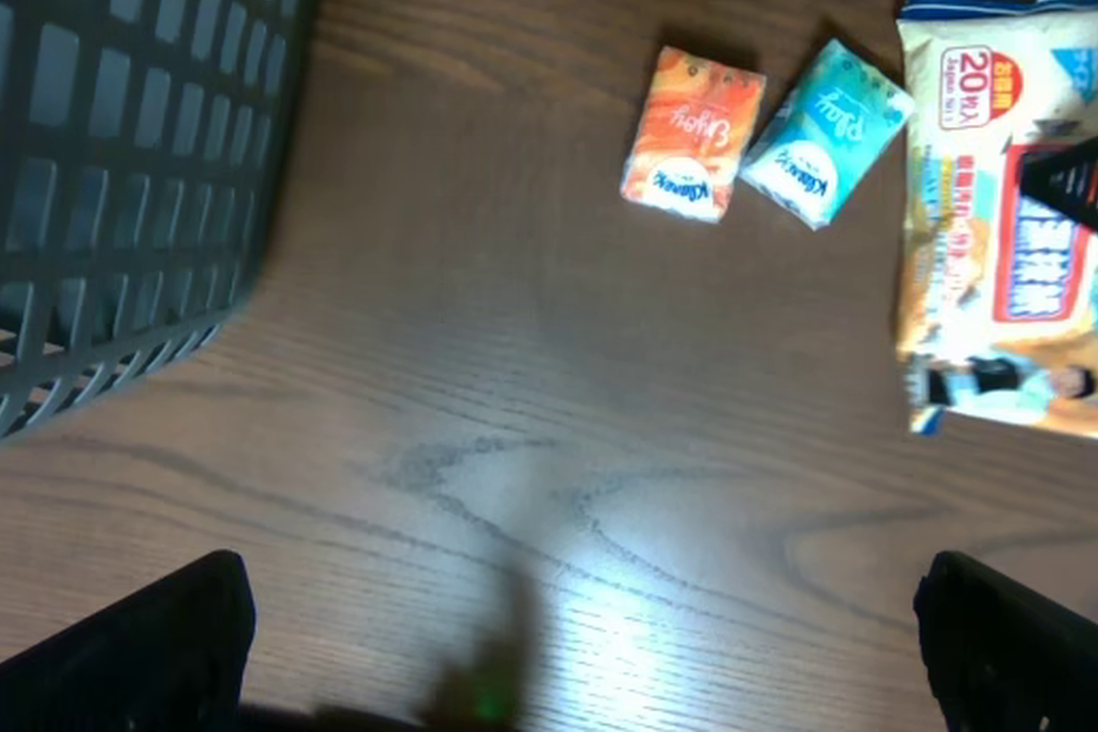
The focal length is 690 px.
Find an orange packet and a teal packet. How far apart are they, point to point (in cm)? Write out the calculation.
Orange packet: at (703, 105), depth ~ 33.0 cm
Teal packet: at (843, 113), depth ~ 32.4 cm
Difference across the image ~ 6.6 cm
Depth difference = 33.0 - 32.4 = 0.6 cm
Distance = sqrt(difference across the image**2 + depth difference**2) = sqrt(6.6**2 + 0.6**2) = 6.6 cm
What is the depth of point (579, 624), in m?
0.400
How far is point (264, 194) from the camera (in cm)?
35.5
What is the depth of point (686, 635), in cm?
39.8
